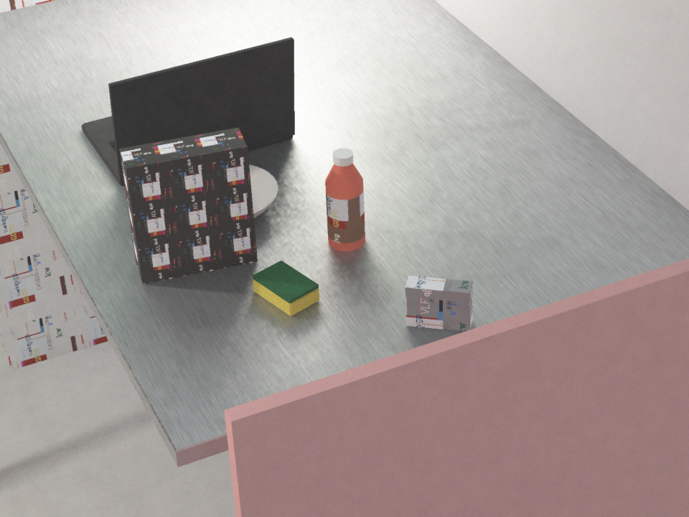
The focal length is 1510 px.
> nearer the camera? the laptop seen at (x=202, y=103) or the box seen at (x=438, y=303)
The box
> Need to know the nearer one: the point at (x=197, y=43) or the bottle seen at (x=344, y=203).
The bottle seen at (x=344, y=203)
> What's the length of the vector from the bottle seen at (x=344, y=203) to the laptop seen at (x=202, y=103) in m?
0.34 m
